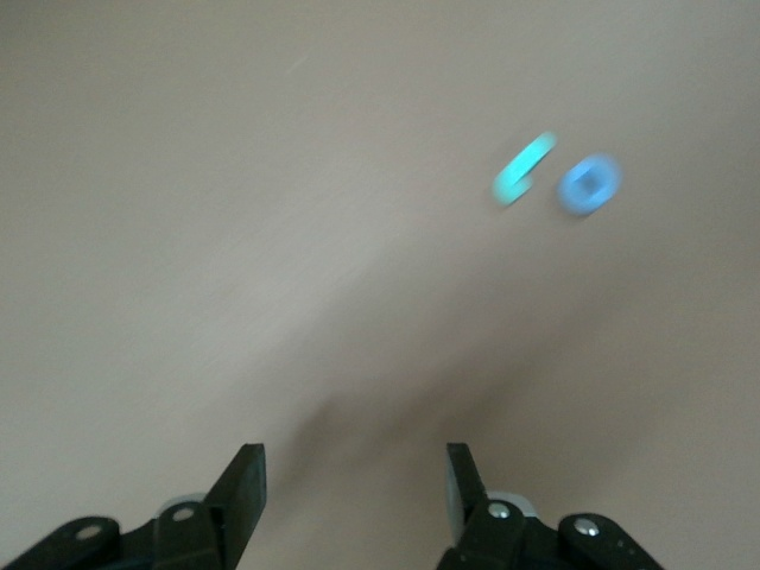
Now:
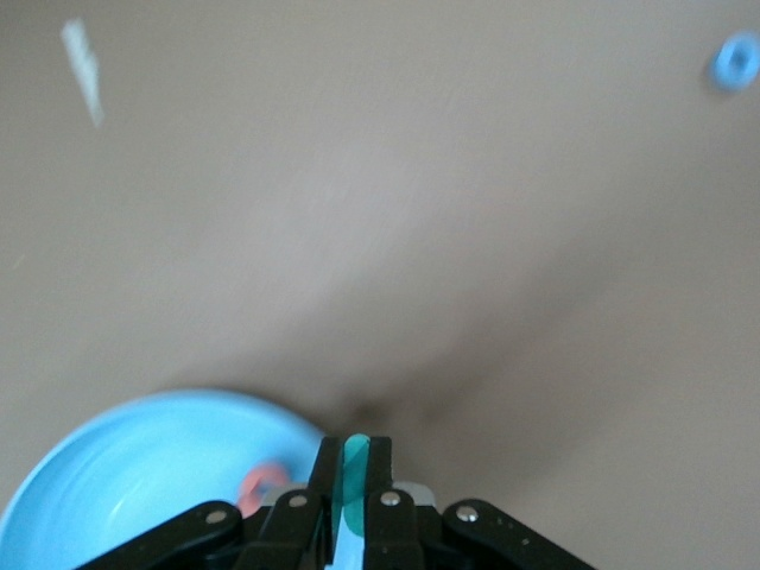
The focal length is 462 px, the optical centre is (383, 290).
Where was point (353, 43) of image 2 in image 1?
[166, 177]
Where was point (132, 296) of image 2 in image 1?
out of view
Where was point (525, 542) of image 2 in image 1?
on the gripper
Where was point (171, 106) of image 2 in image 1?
out of view
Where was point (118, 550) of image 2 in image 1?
on the gripper
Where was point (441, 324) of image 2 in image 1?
[285, 491]
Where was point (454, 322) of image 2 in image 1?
[300, 487]
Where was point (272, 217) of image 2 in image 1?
[81, 382]
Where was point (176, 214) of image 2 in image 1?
out of view
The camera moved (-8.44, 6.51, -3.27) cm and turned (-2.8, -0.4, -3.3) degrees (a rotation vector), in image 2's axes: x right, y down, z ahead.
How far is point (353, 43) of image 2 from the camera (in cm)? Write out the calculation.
In image 1: (166, 177)
Lens distortion: small
With the camera's turn undone = (166, 177) rotated by (2.8, 0.4, 3.3) degrees = (175, 141)
Disparity in x = 175 - 353 = -178 px
Pixels from centre = 175 - 383 = -208 px
Depth = (focal length * move right - pixels from centre * move ahead) / disparity = (462 * (-8.44) - (-208) * (-3.27)) / (-178) = (-3899.28 - 680.16) / (-178) = -4579.44 / (-178) = 25.7 cm
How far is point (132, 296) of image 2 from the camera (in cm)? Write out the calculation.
In image 1: out of view, so can't triangulate
Depth by eye ~ 25.1 cm
